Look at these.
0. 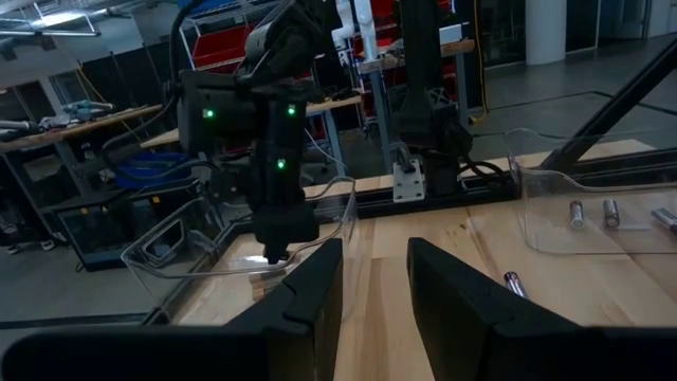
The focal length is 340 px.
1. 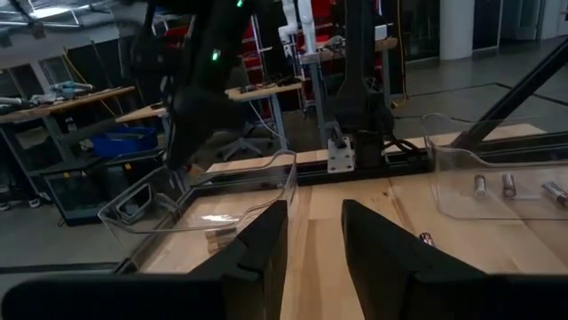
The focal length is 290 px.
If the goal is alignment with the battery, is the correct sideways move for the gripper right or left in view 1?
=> Right
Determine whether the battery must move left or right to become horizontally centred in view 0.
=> Left
